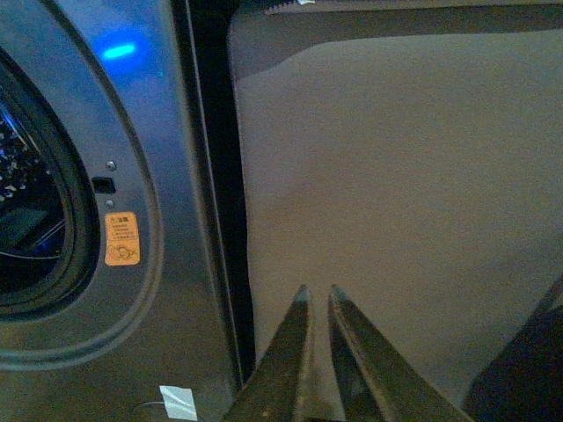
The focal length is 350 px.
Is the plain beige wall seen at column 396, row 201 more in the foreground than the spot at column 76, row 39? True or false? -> false
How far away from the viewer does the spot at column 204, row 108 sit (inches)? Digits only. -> 10.8
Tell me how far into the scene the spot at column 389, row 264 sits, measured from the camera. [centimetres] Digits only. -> 31.4
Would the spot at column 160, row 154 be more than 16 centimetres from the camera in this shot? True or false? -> true
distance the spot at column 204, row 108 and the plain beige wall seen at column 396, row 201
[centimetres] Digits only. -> 17.1
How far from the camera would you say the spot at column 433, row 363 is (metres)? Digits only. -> 0.358
